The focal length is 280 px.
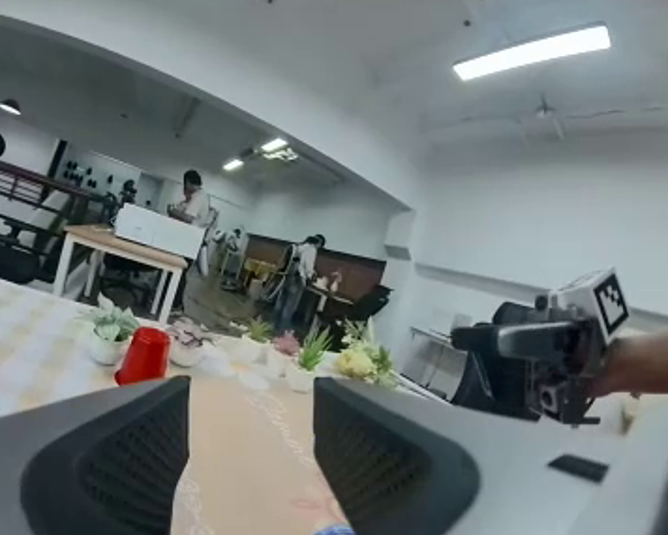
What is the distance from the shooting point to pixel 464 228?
134.18 inches

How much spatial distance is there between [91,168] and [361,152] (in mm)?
5186

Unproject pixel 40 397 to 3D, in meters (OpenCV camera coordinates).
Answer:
(-0.300, 0.153, 0.187)

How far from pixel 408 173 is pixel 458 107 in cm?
102.4

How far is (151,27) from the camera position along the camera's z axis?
156.2 centimetres

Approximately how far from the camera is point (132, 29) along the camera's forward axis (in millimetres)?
1469

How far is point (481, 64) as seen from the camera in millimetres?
1911

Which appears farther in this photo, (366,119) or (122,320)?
(366,119)

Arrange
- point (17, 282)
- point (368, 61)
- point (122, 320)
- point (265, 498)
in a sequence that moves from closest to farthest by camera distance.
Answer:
point (265, 498), point (122, 320), point (17, 282), point (368, 61)

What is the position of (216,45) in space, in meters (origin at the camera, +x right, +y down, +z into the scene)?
(-0.941, -2.007, 1.957)

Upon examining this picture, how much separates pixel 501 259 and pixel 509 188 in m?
0.81

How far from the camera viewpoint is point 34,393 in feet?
0.61

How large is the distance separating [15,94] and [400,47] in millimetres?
6706

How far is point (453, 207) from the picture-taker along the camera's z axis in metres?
3.56

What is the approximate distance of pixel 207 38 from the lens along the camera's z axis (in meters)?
1.89

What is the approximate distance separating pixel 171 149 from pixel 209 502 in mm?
6173

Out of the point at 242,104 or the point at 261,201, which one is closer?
the point at 242,104

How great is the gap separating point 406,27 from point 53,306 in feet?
11.11

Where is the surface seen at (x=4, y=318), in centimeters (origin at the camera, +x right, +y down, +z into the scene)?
(-48.4, 9.4, 24.5)

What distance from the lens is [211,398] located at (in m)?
0.38

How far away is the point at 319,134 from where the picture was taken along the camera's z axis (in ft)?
9.05

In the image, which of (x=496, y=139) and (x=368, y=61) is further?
(x=496, y=139)

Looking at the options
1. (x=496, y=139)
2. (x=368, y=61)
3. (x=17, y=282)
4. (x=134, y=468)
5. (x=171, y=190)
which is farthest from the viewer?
(x=171, y=190)
